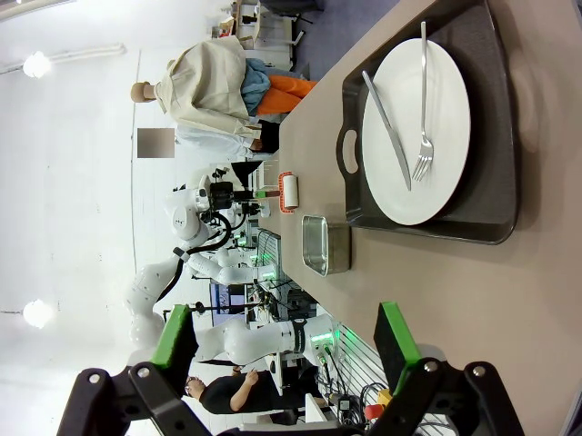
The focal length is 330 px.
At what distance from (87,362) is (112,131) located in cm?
284.5

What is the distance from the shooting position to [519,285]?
10.58 inches

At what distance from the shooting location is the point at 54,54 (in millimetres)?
2937

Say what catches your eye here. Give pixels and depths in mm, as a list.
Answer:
- plate (418, 137): 414 mm

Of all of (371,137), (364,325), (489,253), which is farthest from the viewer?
(364,325)

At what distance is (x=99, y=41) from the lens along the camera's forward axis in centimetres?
311.0

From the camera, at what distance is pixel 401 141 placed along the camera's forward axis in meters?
0.455

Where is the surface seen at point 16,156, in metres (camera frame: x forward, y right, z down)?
(2.920, -3.336, -0.803)

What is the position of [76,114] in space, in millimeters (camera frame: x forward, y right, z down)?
(3134, -2524, -1268)

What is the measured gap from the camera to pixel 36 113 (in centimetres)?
296.0

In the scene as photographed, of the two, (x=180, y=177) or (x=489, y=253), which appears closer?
(x=489, y=253)

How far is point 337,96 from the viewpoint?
712mm

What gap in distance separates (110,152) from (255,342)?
3216 mm

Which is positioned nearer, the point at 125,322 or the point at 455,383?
the point at 455,383

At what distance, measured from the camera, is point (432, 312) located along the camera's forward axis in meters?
0.412

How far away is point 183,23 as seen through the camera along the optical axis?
133.36 inches

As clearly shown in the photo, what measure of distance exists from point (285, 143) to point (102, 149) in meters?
3.031

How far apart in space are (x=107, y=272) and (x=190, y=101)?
8.343 feet
